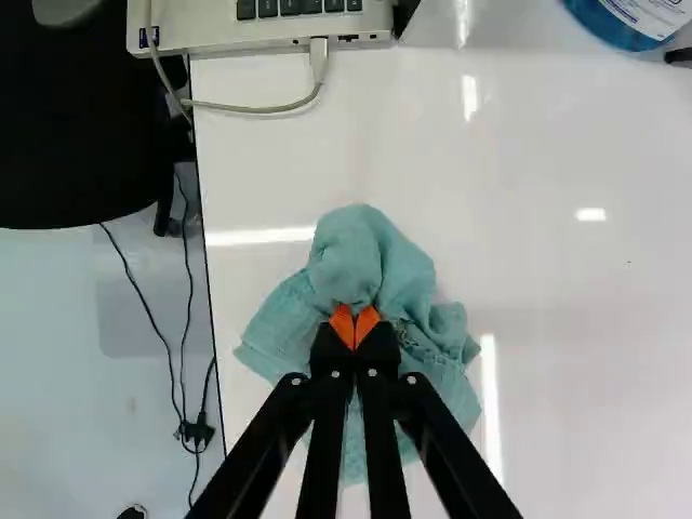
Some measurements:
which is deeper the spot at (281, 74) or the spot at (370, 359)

the spot at (281, 74)

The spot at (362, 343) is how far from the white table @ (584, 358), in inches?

8.4 inches

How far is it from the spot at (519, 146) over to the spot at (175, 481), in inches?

59.3 inches

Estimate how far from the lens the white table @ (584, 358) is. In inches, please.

8.7 inches

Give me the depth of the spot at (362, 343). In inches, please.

5.7 inches

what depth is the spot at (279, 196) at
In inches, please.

8.5 inches

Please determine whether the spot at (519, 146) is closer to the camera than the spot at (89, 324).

yes

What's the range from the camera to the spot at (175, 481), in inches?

39.5 inches

